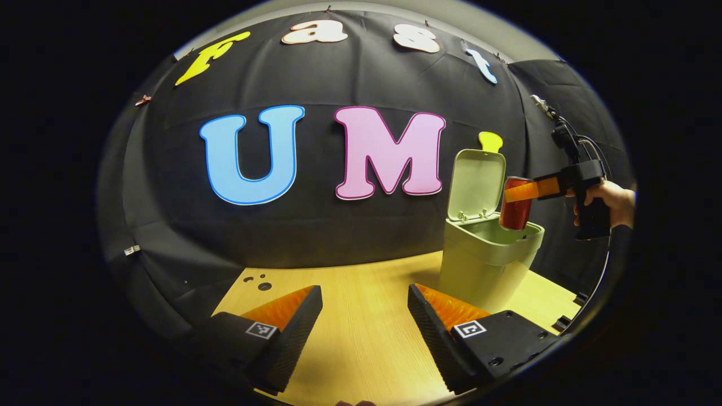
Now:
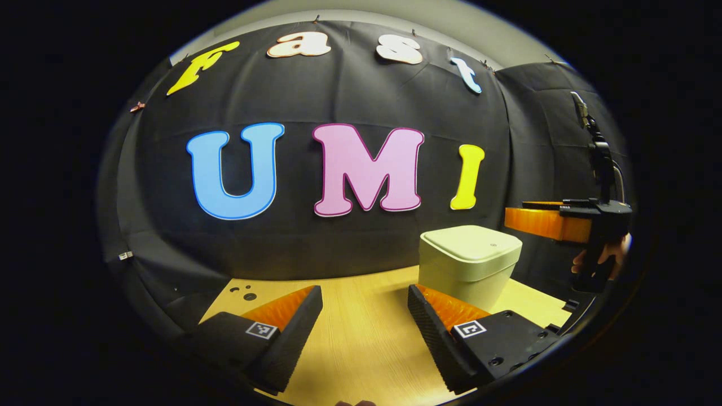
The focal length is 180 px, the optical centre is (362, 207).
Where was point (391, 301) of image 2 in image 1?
hidden
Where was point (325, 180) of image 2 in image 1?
[347, 162]
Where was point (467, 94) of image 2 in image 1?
[484, 84]
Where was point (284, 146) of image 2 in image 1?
[303, 128]
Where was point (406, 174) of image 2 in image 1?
[428, 158]
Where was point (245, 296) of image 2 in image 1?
[259, 286]
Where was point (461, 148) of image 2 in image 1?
[481, 134]
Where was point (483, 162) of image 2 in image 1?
[501, 149]
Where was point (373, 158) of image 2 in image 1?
[396, 141]
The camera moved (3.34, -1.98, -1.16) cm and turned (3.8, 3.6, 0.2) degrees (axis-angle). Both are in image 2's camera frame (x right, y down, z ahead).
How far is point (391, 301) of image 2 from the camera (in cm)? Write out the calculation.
Same point in image 1: hidden, so can't triangulate
Depth ≈ 50.3 cm
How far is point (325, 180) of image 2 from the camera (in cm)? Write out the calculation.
Same point in image 1: (347, 162)
Lens distortion: too large to triangulate
Depth ≈ 50.2 cm
